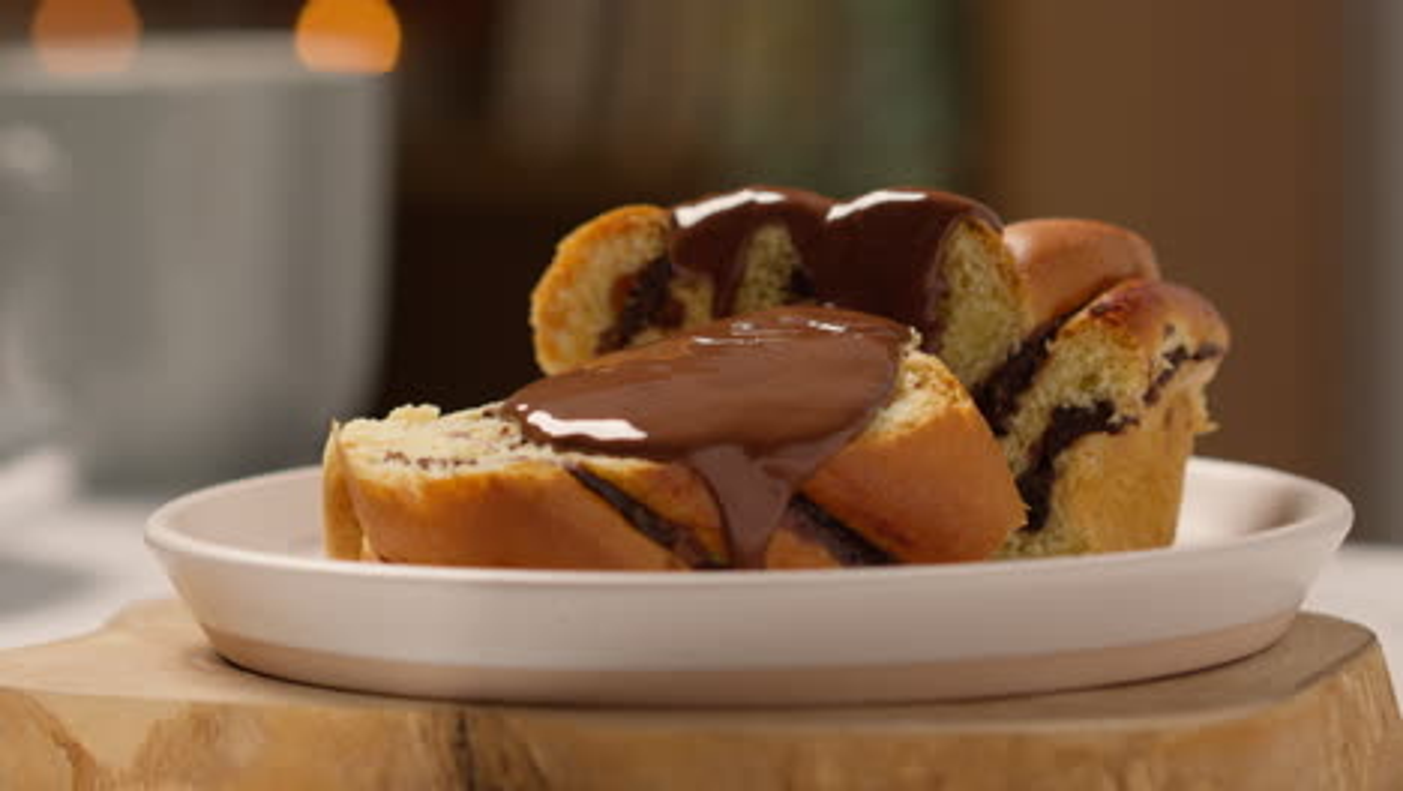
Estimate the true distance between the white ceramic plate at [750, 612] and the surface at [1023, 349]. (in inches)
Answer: about 6.1 inches
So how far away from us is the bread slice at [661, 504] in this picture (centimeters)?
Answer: about 54.3 centimeters
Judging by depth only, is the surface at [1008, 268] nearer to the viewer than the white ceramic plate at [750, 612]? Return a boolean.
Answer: false
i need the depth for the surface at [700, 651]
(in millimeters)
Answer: about 512 millimeters
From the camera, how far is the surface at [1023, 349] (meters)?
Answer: about 0.648 meters
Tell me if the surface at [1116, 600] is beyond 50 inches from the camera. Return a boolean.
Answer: false
